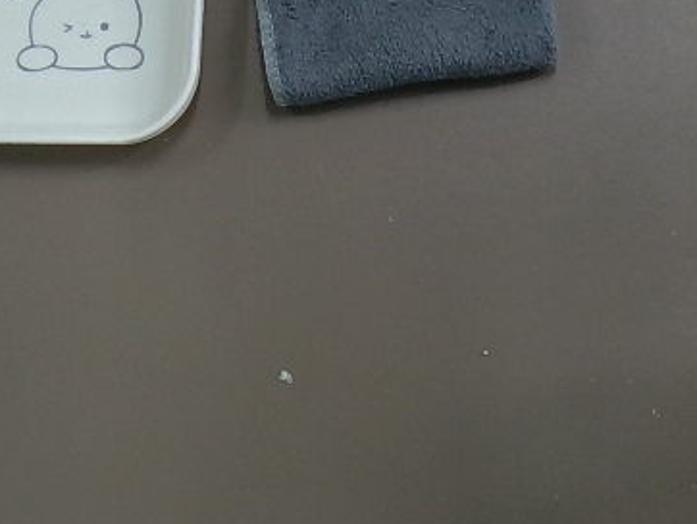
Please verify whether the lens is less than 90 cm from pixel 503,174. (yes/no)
yes

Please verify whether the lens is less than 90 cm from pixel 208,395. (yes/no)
yes

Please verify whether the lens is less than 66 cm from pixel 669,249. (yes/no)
yes

